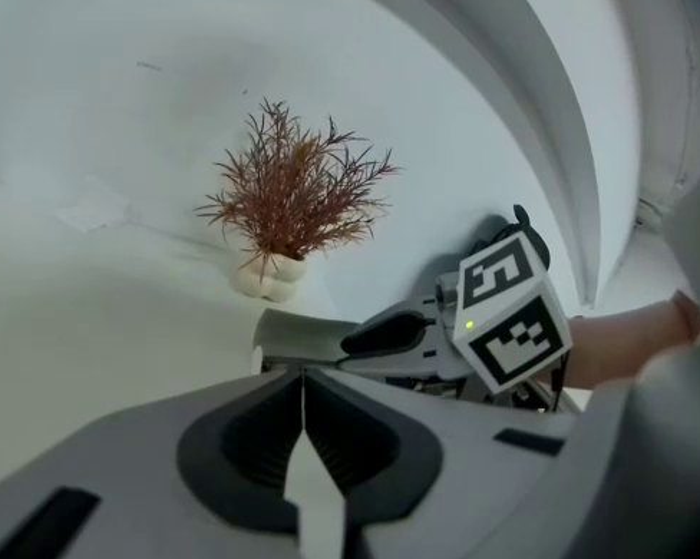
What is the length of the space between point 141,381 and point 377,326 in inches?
8.99

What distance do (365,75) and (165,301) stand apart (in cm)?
46.8

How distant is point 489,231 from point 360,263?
1.454 feet

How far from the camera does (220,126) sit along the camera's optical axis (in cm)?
24.8

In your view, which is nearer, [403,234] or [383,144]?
[383,144]

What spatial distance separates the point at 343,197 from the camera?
0.275 meters

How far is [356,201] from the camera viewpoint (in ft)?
0.936

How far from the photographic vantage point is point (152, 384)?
0.126 meters

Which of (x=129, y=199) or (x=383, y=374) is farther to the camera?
(x=129, y=199)

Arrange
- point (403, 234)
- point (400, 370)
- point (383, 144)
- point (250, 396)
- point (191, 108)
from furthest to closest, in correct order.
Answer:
point (403, 234) → point (383, 144) → point (191, 108) → point (400, 370) → point (250, 396)

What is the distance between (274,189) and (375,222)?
10.05 inches

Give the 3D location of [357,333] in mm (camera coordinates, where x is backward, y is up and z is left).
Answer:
(-230, -57, -9)

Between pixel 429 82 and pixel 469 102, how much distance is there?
0.411 feet

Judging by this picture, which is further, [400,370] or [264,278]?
[264,278]

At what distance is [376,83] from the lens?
0.994 feet

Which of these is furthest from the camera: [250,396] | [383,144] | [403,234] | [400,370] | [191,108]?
[403,234]

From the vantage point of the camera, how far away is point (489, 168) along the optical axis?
501mm

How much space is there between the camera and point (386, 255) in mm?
513

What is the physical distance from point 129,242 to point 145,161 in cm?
13.8

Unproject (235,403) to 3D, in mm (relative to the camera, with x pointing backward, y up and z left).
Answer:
(-65, -46, 39)

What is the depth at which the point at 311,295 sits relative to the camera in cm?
38.9

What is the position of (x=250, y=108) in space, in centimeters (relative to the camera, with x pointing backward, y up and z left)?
(-25.2, 26.8, 14.4)

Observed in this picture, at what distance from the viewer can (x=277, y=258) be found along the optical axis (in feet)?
0.911
